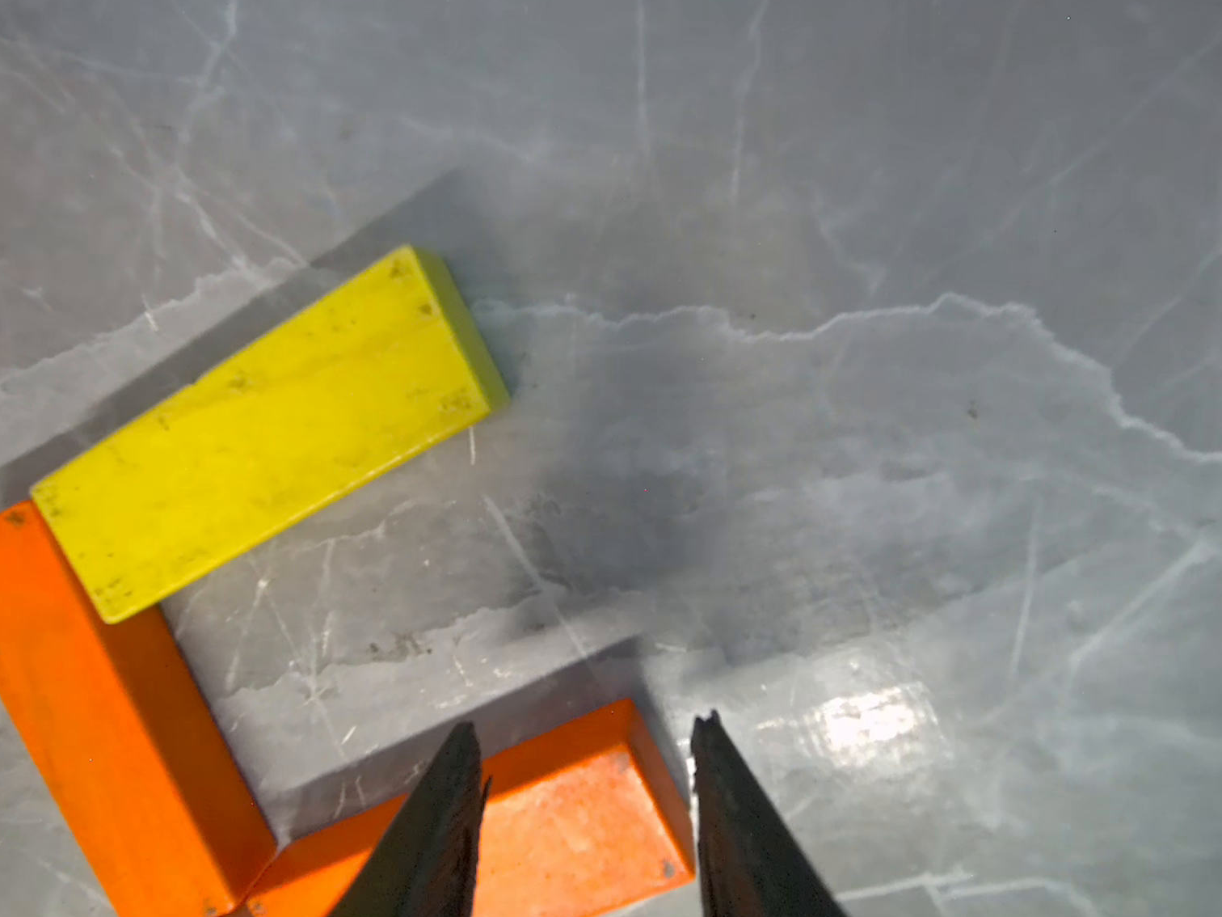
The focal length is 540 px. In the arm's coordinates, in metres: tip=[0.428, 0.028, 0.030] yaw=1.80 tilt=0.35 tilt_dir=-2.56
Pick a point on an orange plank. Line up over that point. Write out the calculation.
Orange plank: pixel (101, 699)
Spot straight below the gripper: (597, 731)
Offset right in the picture ≈ -0.102 m
Offset up in the picture ≈ -0.001 m
Picture right, in the arm's axes = (cos(yaw), sin(yaw)) = (cos(1.80), sin(1.80)) = (-0.227, 0.974)
Picture up, in the arm's axes = (-sin(yaw), cos(yaw)) = (-0.974, -0.227)
Move = offset right * picture right + offset up * picture up = -0.102 * (-0.227, 0.974) + (-0.001) * (-0.974, -0.227) = (0.024, -0.099) m
New position = tip + move = (0.428, 0.028) + (0.024, -0.099) = (0.452, -0.071) m
Distance to move = sqrt(0.024^2 + (-0.099)^2) = 0.102 m
Already lined up (within 0.02 m)? 0.102 >= 0.02, so no
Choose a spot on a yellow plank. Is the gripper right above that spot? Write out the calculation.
Yellow plank: pixel (371, 378)
Spot straight below the gripper: (597, 731)
Offset right in the picture ≈ -0.039 m
Offset up in the picture ≈ 0.061 m
Picture right, in the arm's axes = (cos(yaw), sin(yaw)) = (cos(1.80), sin(1.80)) = (-0.227, 0.974)
Picture up, in the arm's axes = (-sin(yaw), cos(yaw)) = (-0.974, -0.227)
Move = offset right * picture right + offset up * picture up = -0.039 * (-0.227, 0.974) + 0.061 * (-0.974, -0.227) = (-0.051, -0.052) m
New position = tip + move = (0.428, 0.028) + (-0.051, -0.052) = (0.377, -0.024) m
Distance to move = sqrt((-0.051)^2 + (-0.052)^2) = 0.073 m
Lined up (within 0.02 m)? 0.073 >= 0.02, so no
